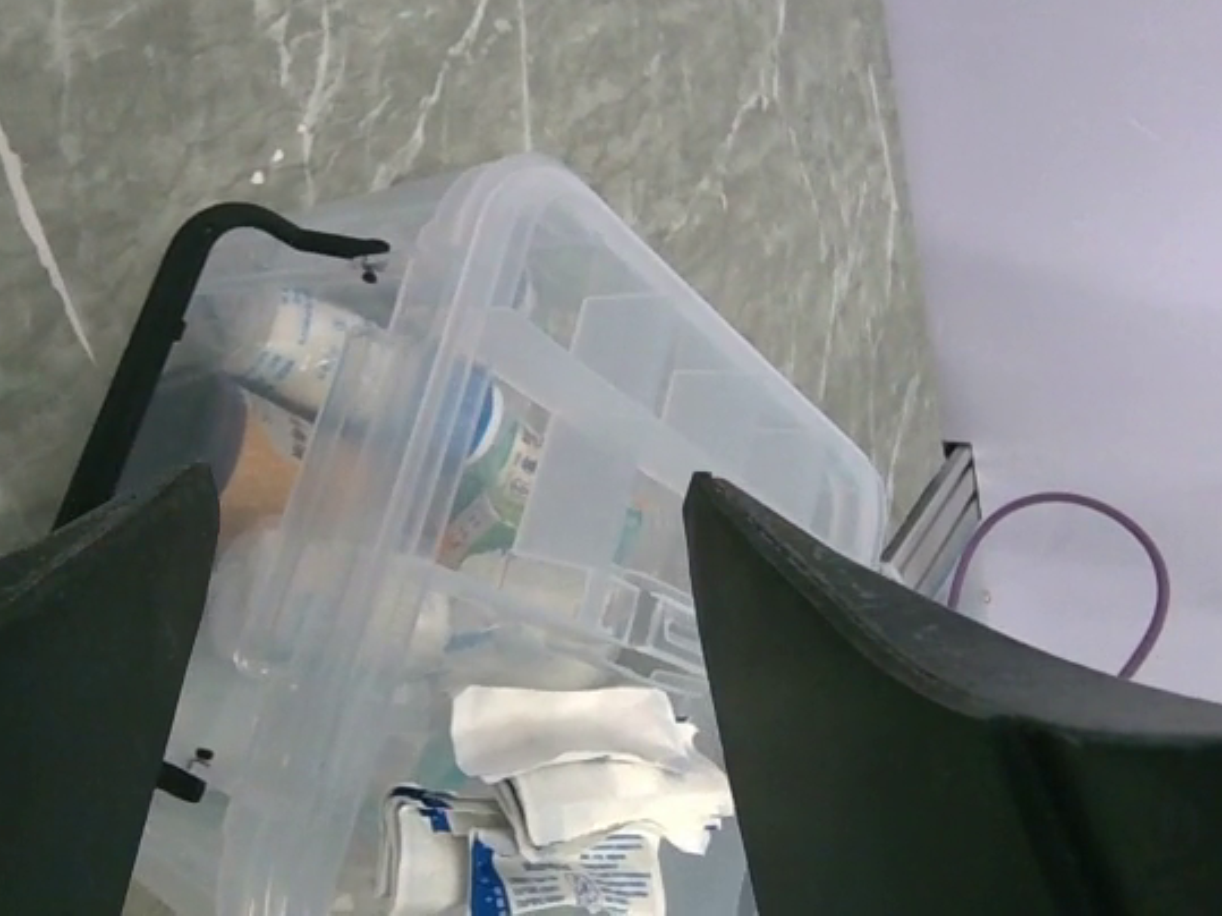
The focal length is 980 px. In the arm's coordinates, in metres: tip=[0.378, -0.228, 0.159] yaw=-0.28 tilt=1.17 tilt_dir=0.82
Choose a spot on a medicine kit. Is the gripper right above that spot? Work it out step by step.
Medicine kit: pixel (595, 395)
Going straight down, the gripper lands at: (336, 487)
Offset right in the picture ≈ 0.063 m
Offset up in the picture ≈ 0.018 m
Picture right, in the arm's axes = (cos(yaw), sin(yaw)) = (cos(-0.28), sin(-0.28)) = (0.961, -0.276)
Picture up, in the arm's axes = (-sin(yaw), cos(yaw)) = (0.276, 0.961)
Move = offset right × picture right + offset up × picture up = 0.063 × (0.961, -0.276) + 0.018 × (0.276, 0.961) = (0.066, 0.000) m
New position = tip + move = (0.378, -0.228) + (0.066, 0.000) = (0.444, -0.228) m
Distance to move = √(0.066² + 0.000²) = 0.066 m
Lined up (within 0.02 m)? 0.066 ≥ 0.02, so no
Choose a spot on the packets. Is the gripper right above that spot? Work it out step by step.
Packets: pixel (561, 769)
Going straight down, the gripper lands at: (336, 487)
Offset right in the picture ≈ 0.065 m
Offset up in the picture ≈ -0.063 m
Picture right, in the arm's axes = (cos(yaw), sin(yaw)) = (cos(-0.28), sin(-0.28)) = (0.961, -0.276)
Picture up, in the arm's axes = (-sin(yaw), cos(yaw)) = (0.276, 0.961)
Move = offset right × picture right + offset up × picture up = 0.065 × (0.961, -0.276) + (-0.063) × (0.276, 0.961) = (0.045, -0.078) m
New position = tip + move = (0.378, -0.228) + (0.045, -0.078) = (0.423, -0.306) m
Distance to move = √(0.045² + (-0.078)²) = 0.090 m
Lined up (within 0.02 m)? 0.090 ≥ 0.02, so no
